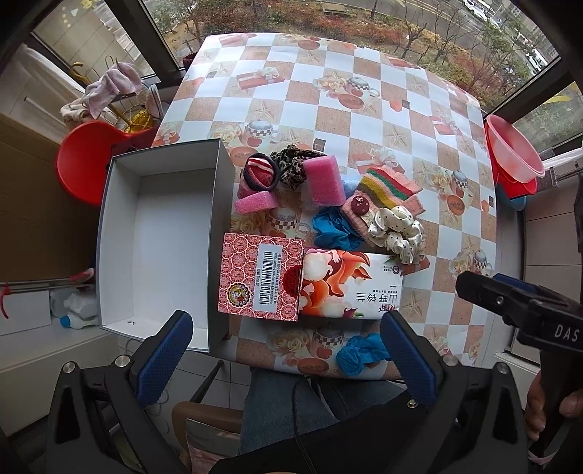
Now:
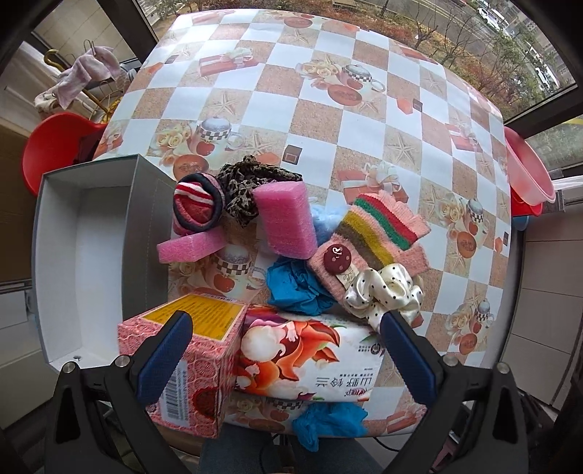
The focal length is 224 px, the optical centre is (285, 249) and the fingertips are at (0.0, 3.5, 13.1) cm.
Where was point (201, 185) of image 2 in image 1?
[266, 159]
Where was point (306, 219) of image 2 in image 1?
[338, 179]
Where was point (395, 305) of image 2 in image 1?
[403, 225]
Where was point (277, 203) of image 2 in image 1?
[320, 168]
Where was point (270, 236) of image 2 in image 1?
[314, 193]
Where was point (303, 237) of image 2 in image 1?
[337, 190]
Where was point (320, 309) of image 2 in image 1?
[351, 248]
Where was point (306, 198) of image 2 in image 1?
[337, 165]
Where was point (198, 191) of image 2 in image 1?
[265, 163]
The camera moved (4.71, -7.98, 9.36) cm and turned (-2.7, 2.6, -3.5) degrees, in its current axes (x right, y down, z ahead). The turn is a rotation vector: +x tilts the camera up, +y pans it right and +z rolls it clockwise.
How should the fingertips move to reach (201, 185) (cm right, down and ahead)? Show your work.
Same point in image 1: (266, 159)
Lens distortion: too large to triangulate
Estimated depth: about 20.6 cm
Right of the camera: about -8.4 cm
Down from the camera: about -6.3 cm
From the fingertips = (right, down, depth) - fingertips = (-8.4, -6.3, 20.6) - (0.0, 3.5, 13.1) = (-8.4, -9.8, 7.5) cm
Between the fingers? no
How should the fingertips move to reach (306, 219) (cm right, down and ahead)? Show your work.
Same point in image 1: (338, 179)
Lens distortion: too large to triangulate
Estimated depth: about 19.2 cm
Right of the camera = (x - centre x) * depth / focal length = (306 - 285) * 19.2 / 224 = 1.8 cm
Down from the camera = (y - centre y) * depth / focal length = (219 - 249) * 19.2 / 224 = -2.6 cm
From the fingertips = (right, down, depth) - fingertips = (1.8, -2.6, 19.2) - (0.0, 3.5, 13.1) = (1.8, -6.1, 6.1) cm
Between the fingers? no
